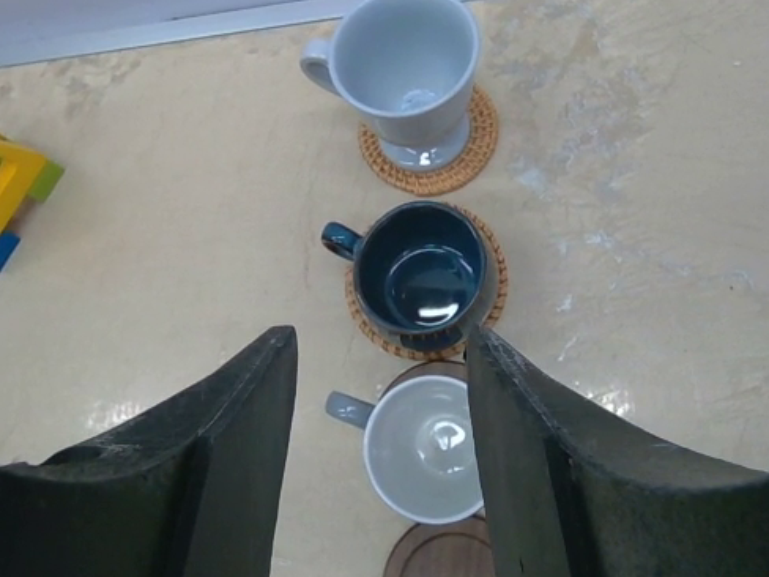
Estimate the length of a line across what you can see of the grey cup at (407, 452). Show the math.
Real size ~ 6.5 cm
Edge pixels: (394, 384), (421, 522)
Apparent size = sqrt((421 - 394)**2 + (522 - 384)**2) = 141 px
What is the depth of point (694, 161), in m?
0.410
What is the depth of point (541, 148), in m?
0.430
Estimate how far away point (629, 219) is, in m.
0.406
